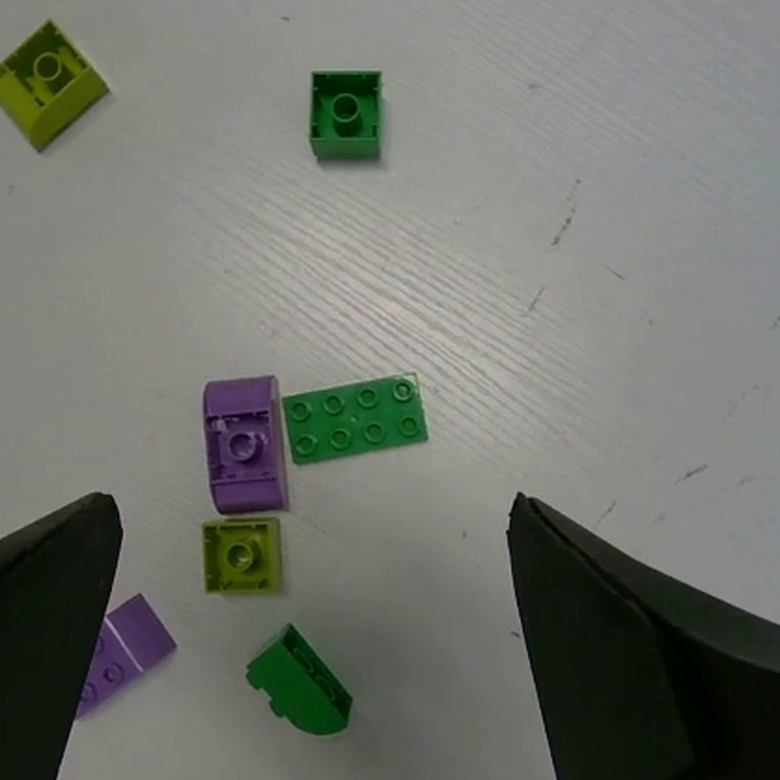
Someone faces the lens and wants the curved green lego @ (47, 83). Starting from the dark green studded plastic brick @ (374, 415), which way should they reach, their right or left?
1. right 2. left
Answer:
1. right
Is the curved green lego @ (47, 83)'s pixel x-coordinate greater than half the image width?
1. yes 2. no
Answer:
2. no
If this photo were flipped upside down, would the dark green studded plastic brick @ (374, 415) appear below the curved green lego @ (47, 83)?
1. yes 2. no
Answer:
2. no
